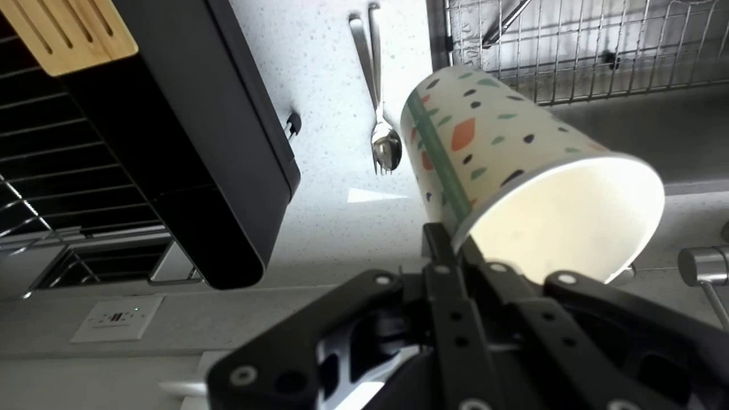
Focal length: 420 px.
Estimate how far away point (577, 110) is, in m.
0.656
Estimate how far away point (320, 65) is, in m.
0.421
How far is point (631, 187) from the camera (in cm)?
16.1
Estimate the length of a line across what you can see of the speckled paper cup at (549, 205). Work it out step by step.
Real span ≈ 12.4 cm
Edges: (400, 121), (638, 255)
Span in pixels = sqrt((638 - 400)^2 + (255 - 121)^2) = 273 px
